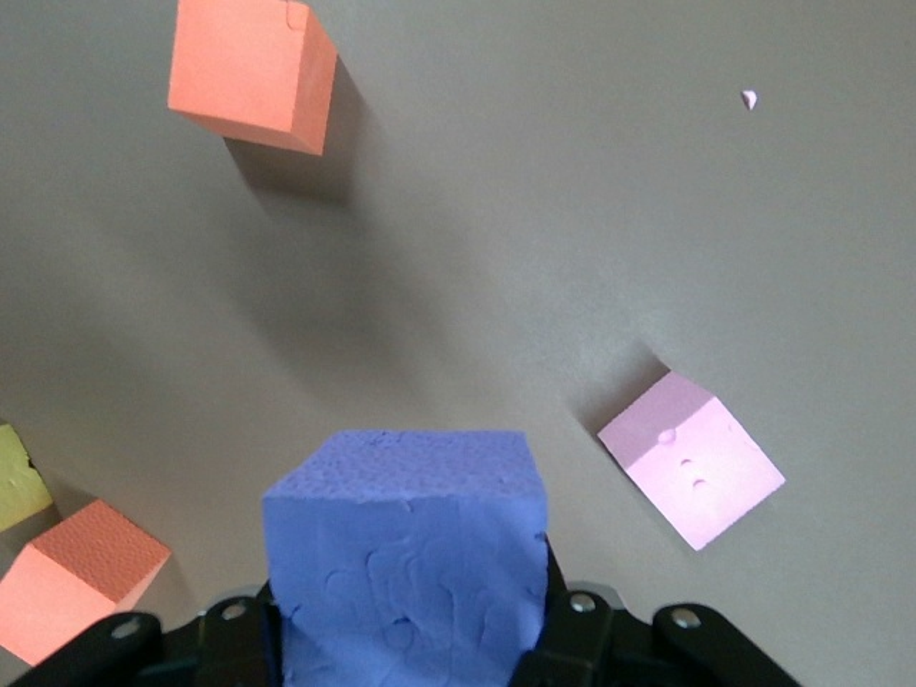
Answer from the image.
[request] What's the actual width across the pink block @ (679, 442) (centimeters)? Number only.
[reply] 8.3
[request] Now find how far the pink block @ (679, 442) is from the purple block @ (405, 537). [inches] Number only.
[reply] 8.1
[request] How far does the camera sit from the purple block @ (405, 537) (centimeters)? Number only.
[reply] 11.7
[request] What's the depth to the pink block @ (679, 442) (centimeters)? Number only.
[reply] 28.1
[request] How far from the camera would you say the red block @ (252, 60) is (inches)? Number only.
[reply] 10.3
